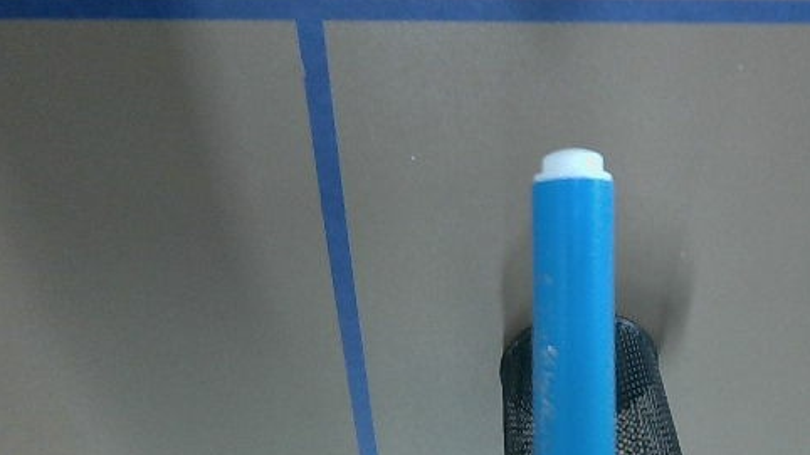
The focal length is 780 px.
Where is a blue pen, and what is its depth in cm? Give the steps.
Pixel: (570, 190)
Edge pixels: (533, 393), (614, 392)
Size in the image = √((614 - 533)² + (393 - 392)²) = 81 px
Physical size ≈ 1.3 cm
Depth = focal length × physical size / size in the image = 780 × 1.3 / 81 = 12.5 cm
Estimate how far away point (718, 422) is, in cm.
44.1
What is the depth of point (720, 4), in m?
0.29
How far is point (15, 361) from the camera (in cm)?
38.6
